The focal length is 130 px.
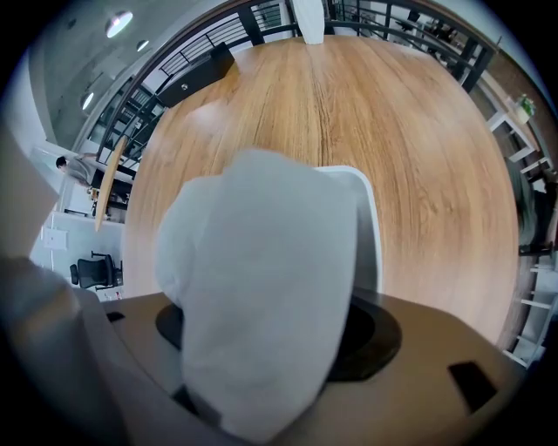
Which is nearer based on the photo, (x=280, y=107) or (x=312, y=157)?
(x=312, y=157)

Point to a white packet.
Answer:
(261,287)

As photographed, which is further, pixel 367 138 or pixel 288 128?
pixel 288 128

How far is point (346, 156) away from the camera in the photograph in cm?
13.4

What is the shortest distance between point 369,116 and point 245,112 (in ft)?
0.635

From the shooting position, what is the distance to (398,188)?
0.374 feet

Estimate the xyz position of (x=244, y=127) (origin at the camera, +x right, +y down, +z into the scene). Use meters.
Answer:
(-0.051, -0.144, 0.180)

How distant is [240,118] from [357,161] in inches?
7.66

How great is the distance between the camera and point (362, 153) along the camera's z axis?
5.10 inches

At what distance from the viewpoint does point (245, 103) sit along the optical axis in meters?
0.191

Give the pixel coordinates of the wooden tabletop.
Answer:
(436, 147)

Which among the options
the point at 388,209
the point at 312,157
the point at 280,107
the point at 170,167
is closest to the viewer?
the point at 388,209

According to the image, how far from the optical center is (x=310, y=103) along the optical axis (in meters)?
0.156

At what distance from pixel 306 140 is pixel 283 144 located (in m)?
0.029

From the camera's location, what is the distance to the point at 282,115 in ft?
0.541

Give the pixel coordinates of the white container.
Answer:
(370,229)

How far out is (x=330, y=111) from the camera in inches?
5.78

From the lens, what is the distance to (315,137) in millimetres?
147

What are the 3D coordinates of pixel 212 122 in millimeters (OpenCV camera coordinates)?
(-126, -188, 206)

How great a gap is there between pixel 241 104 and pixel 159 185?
23.7 cm
